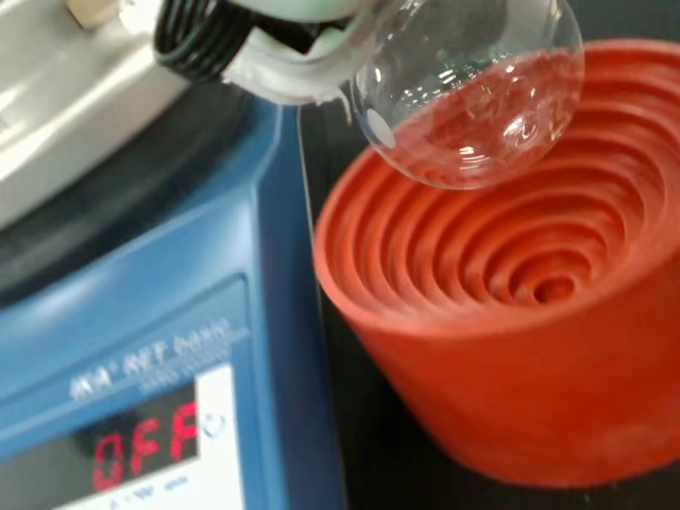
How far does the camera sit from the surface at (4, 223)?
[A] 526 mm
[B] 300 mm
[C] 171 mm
C
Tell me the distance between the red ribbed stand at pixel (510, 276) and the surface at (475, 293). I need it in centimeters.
1.1 cm.
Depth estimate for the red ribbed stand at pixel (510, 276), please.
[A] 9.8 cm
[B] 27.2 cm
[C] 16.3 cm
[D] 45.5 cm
C
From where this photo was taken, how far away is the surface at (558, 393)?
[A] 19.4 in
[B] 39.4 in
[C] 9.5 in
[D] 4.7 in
D
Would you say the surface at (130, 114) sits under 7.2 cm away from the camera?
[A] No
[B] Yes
A
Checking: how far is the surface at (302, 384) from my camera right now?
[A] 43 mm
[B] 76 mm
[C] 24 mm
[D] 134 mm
D
